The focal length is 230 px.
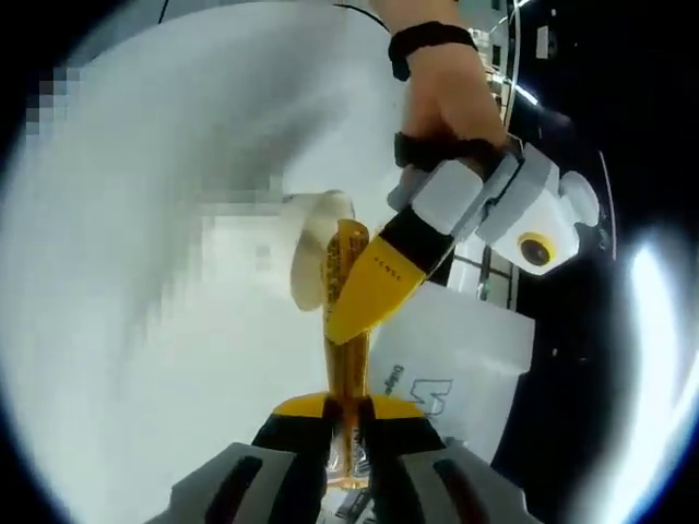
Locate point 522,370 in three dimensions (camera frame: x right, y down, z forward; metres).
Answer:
(2.209, 1.103, 2.139)

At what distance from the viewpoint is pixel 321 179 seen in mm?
220

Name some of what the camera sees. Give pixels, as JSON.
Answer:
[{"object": "pale cup", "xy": [317, 246]}]

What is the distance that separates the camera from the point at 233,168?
0.399ft

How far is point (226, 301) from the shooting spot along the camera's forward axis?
0.153 metres

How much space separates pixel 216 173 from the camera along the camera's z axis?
111 mm

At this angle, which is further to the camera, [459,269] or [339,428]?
[459,269]

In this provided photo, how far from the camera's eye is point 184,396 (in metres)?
0.124

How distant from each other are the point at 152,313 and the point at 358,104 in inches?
11.73

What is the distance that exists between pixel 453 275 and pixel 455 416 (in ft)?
7.307

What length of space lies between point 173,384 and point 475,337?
296.5 centimetres

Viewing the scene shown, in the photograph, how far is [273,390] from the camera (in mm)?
257

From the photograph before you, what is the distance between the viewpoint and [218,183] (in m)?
0.116

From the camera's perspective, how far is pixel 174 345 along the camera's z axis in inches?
4.44

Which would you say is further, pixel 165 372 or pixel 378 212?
pixel 378 212

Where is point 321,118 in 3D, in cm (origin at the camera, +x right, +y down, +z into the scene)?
(-2.6, -16.0, 17.9)

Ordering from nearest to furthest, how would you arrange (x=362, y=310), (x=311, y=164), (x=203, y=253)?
(x=362, y=310) → (x=203, y=253) → (x=311, y=164)

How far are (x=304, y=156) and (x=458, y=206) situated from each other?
0.158 metres
